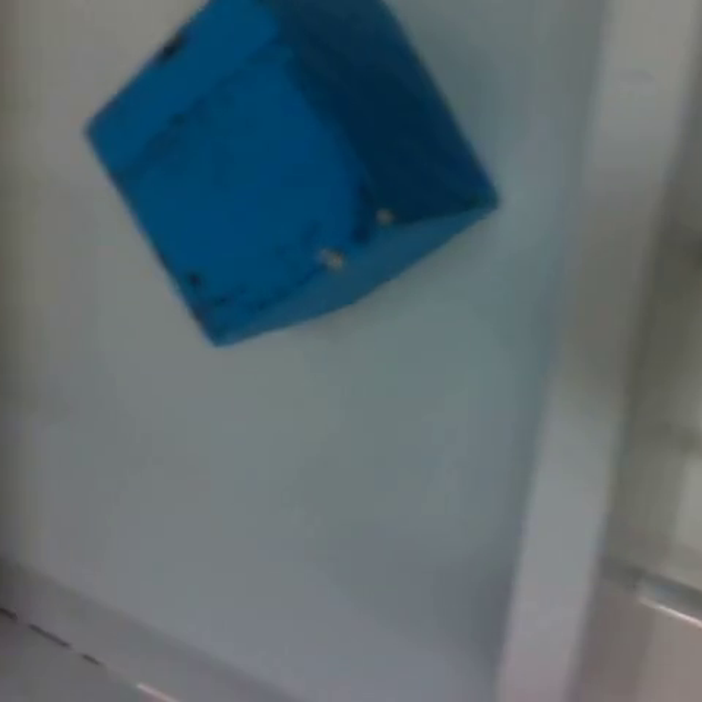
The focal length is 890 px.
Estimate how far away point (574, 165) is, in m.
0.192
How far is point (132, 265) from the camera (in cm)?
25.0
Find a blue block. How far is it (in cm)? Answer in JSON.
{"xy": [280, 163], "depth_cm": 15.8}
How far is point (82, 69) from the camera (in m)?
0.232
